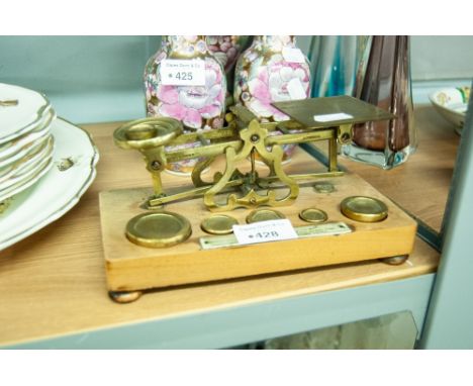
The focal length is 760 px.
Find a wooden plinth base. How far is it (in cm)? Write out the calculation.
Position in the image: (255, 256)
Endpoints: (106, 253), (415, 228)
Span in the image = sqrt((415 - 106)^2 + (253 - 228)^2) = 310 px
Physical span ≈ 22.5 cm
Depth = focal length * physical span / span in the image = 760 * 22.5 / 310 = 55.2 cm
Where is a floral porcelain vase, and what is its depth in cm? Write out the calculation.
Position in the image: (185, 94)
Endpoints: (180, 35), (191, 172)
Span in the image = sqrt((191 - 180)^2 + (172 - 35)^2) = 137 px
Physical span ≈ 12.2 cm
Depth = focal length * physical span / span in the image = 760 * 12.2 / 137 = 67.7 cm
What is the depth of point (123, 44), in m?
0.84
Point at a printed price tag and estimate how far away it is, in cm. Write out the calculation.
Position in the image: (264, 231)
Endpoints: (234, 234), (293, 229)
Span in the image = sqrt((293 - 234)^2 + (234 - 229)^2) = 59 px
Physical span ≈ 4.3 cm
Depth = focal length * physical span / span in the image = 760 * 4.3 / 59 = 55.4 cm
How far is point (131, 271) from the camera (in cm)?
52.6
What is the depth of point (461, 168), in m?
0.55
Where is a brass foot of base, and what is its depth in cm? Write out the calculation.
Position in the image: (124, 296)
Endpoints: (108, 295), (140, 296)
Span in the image = sqrt((140 - 108)^2 + (296 - 295)^2) = 32 px
Physical span ≈ 2.3 cm
Depth = focal length * physical span / span in the image = 760 * 2.3 / 32 = 54.6 cm
